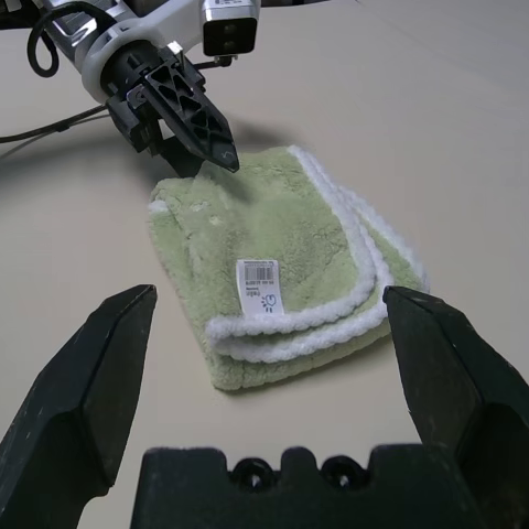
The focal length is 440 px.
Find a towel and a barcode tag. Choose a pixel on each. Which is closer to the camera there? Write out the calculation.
Towel: at (283, 220), depth ≈ 27.8 cm
Barcode tag: at (258, 285), depth ≈ 23.3 cm
Compare the depths: 23.3 < 27.8
Closer: barcode tag
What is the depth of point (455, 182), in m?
0.365
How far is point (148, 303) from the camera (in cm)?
11.8
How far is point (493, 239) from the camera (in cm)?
31.8
